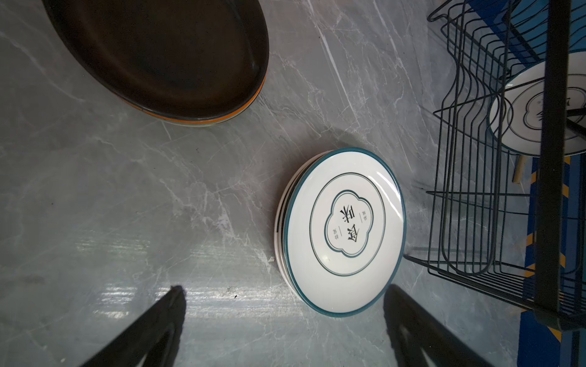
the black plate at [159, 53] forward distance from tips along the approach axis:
127 millimetres
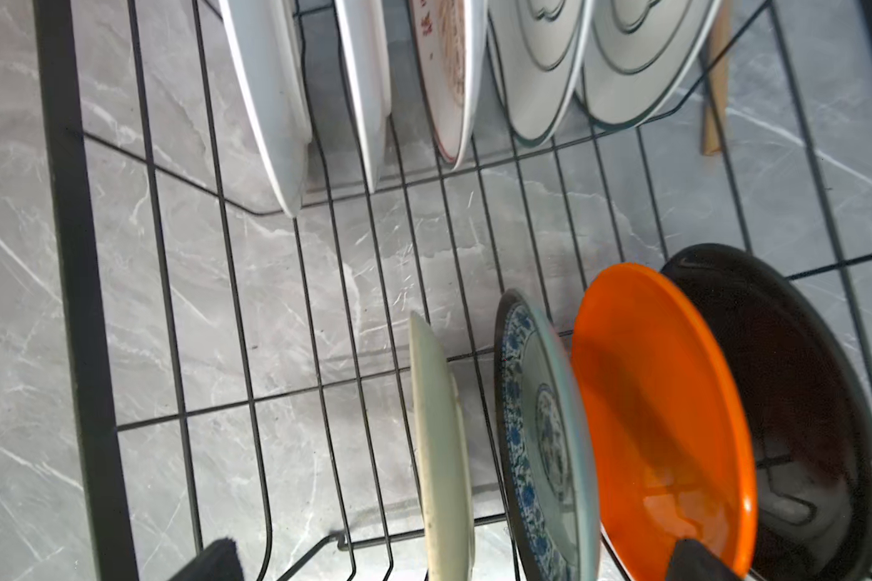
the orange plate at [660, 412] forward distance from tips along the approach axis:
101 millimetres
